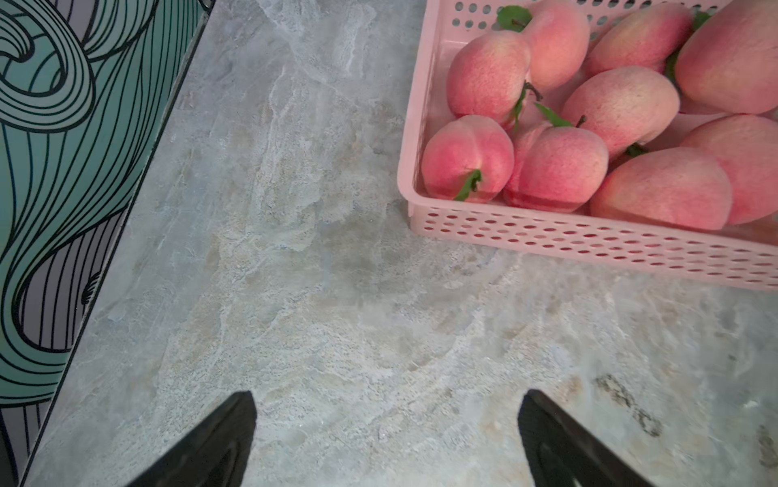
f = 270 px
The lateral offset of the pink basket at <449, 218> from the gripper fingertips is 5.2 cm right.
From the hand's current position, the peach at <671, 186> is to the right.
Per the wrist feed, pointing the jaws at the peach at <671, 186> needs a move up.
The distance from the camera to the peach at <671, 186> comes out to 18.9 cm.
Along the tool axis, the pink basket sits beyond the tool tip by 14.2 cm.
